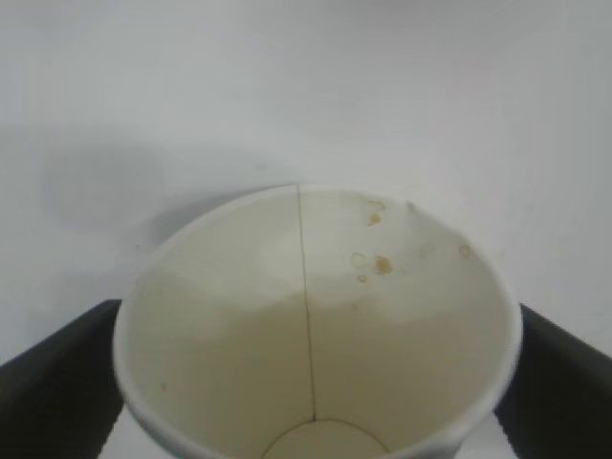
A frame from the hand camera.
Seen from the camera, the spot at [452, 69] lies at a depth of 11.9 cm.
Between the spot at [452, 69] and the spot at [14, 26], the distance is 11.9 cm.
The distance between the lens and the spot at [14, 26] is 13.8 cm.
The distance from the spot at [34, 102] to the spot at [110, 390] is 9.2 cm.
